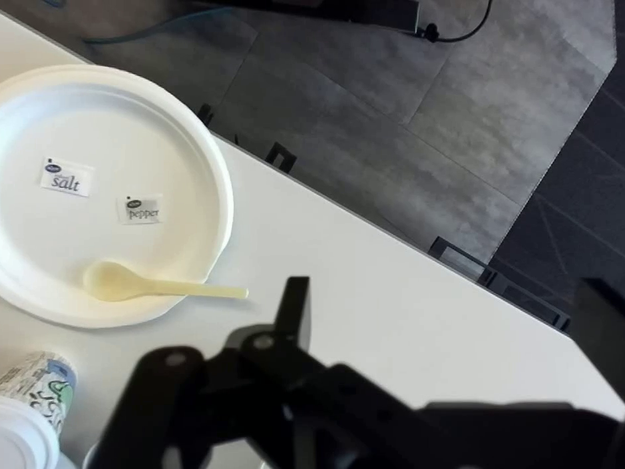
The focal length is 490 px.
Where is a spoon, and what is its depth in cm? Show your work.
Position in the image: (139, 287)
Endpoints: (82, 278), (246, 297)
Size in the image = sqrt((246 - 82)^2 + (297 - 278)^2) = 165 px
Real size ≈ 15.2 cm
Distance = focal length * real size / size in the image = 490 * 15.2 / 165 = 45.1 cm
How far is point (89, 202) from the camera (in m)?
0.44
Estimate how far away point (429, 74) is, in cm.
132.9
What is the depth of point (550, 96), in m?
1.42
